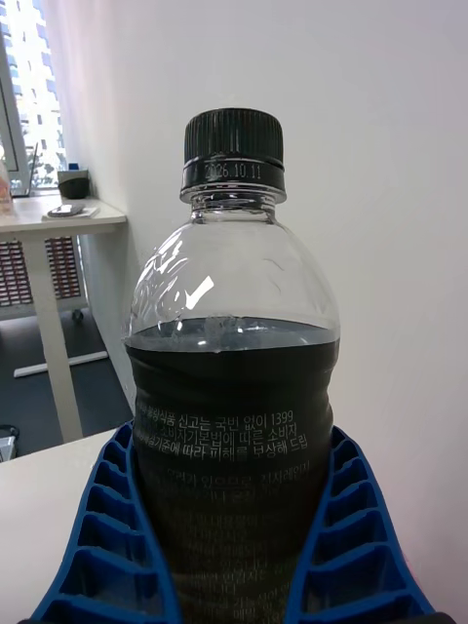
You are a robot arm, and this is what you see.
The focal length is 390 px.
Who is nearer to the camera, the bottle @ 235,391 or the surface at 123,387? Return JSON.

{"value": "bottle @ 235,391"}

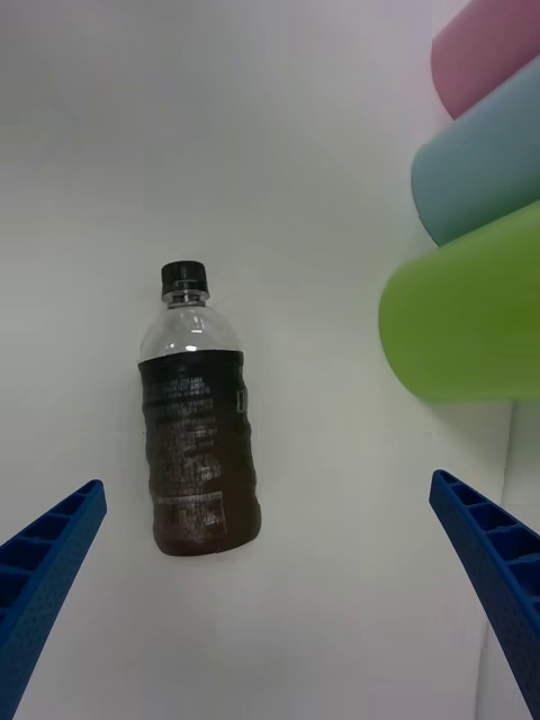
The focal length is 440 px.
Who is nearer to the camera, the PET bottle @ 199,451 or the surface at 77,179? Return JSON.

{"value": "PET bottle @ 199,451"}

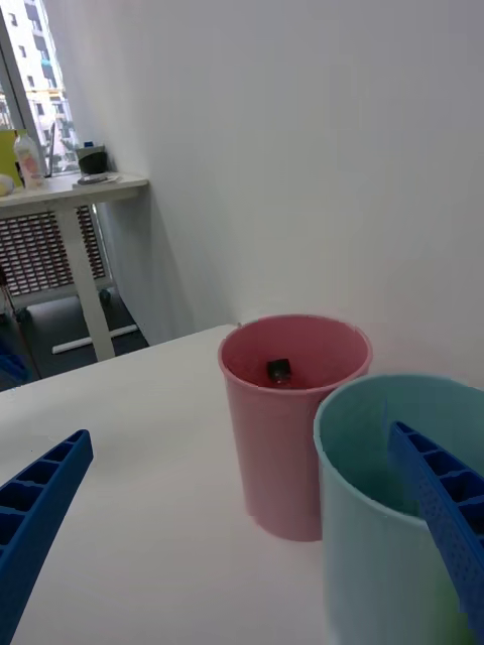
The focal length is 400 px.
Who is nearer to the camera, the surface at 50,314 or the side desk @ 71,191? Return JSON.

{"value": "side desk @ 71,191"}

